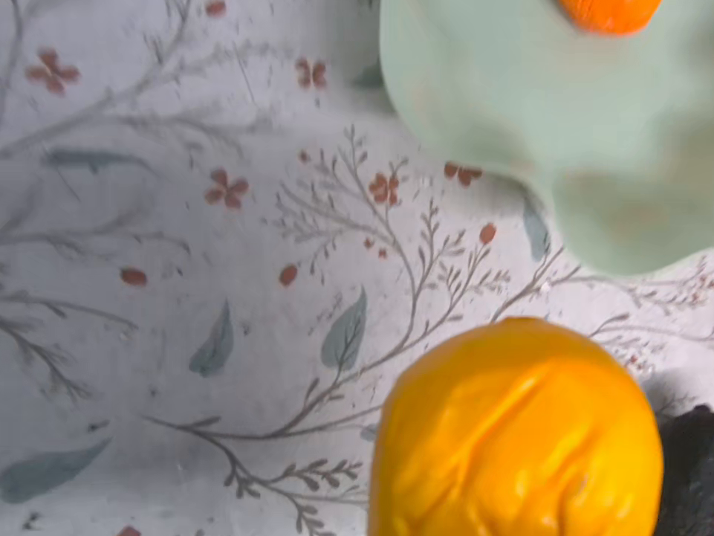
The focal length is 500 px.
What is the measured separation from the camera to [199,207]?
0.21 meters

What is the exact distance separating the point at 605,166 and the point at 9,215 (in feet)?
0.74

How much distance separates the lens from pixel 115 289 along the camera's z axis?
7.93 inches

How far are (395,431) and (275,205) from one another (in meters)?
0.15

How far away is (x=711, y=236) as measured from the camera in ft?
0.51

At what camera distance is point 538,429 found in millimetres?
61

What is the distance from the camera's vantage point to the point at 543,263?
0.704 ft

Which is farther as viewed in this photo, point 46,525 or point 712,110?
point 712,110

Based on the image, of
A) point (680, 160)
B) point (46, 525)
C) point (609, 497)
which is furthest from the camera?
point (680, 160)

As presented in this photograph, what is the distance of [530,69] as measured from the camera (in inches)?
8.79

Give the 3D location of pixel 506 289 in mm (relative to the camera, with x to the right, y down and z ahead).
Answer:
(66, 9, 211)

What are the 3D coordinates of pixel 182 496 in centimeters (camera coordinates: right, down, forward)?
(-5.8, 7.6, 19.2)

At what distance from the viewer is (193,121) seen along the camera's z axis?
0.697 ft

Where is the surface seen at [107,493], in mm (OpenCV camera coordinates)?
(-79, 72, 191)

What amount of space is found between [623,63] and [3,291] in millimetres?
260

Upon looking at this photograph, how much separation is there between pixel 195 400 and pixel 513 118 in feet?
0.54

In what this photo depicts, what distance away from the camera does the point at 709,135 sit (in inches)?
8.20

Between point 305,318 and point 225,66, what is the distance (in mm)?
93

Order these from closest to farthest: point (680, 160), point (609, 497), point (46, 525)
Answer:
1. point (609, 497)
2. point (46, 525)
3. point (680, 160)

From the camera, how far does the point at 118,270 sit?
0.20m

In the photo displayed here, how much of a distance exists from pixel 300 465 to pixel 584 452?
0.501 ft

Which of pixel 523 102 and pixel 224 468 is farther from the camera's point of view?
pixel 523 102
